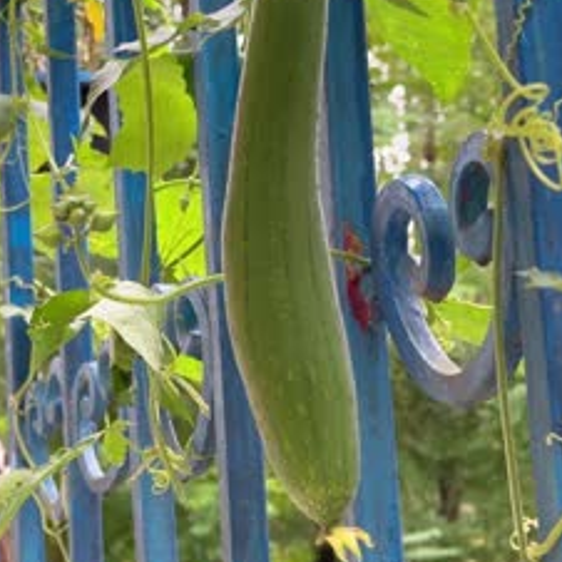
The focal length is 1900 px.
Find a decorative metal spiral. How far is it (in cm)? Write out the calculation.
Pixel: (438, 272)
Edge pixels: (448, 404), (461, 147)
Size in pixels = sqrt((461 - 448)^2 + (404 - 147)^2) = 257 px
Actual size: about 15.5 cm
Depth = focal length * actual size / size in pixels = 1900 * 15.5 / 257 = 114.6 cm
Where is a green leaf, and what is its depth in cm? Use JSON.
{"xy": [13, 496], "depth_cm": 146.7}
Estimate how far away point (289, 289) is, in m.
0.999
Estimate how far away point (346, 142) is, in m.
1.269
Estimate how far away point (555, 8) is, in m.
1.115
